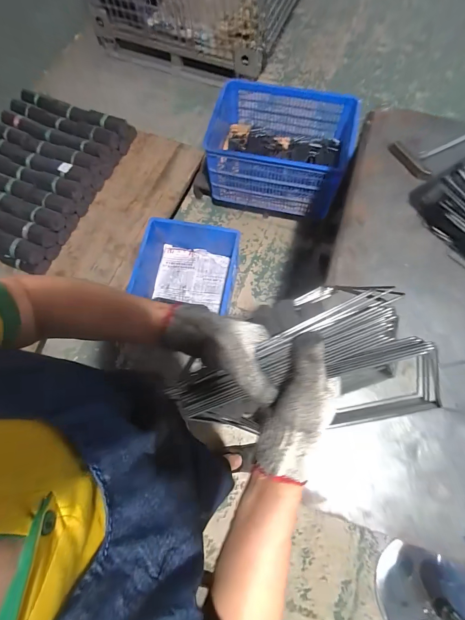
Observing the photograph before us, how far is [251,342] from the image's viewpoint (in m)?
0.30

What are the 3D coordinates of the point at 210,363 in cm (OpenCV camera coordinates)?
(-2.4, 5.8, 29.8)

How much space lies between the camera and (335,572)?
101.7cm

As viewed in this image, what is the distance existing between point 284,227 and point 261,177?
1.139 ft

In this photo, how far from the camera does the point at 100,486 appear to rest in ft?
0.68

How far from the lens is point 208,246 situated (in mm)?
1395

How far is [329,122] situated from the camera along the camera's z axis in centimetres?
129.7

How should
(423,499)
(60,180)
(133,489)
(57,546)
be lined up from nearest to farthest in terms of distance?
(57,546)
(133,489)
(423,499)
(60,180)

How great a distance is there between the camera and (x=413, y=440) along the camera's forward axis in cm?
51.7

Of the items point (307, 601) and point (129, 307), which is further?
point (307, 601)

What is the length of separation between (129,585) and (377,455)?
0.48 m

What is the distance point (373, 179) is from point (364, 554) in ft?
4.16

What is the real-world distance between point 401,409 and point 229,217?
1.33m

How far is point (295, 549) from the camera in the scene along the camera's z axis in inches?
40.93

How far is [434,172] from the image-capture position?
0.70 meters

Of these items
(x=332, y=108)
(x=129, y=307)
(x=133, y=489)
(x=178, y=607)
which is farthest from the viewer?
(x=332, y=108)

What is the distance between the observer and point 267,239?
4.851 feet

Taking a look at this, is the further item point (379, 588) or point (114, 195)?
point (114, 195)

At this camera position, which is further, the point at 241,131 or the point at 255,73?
the point at 255,73

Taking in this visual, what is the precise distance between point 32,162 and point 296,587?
2185 millimetres

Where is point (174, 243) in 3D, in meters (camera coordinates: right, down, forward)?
(-0.295, -0.331, 1.440)

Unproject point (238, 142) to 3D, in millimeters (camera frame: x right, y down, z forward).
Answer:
(29, -861, 1490)

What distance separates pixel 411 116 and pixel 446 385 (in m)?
0.68
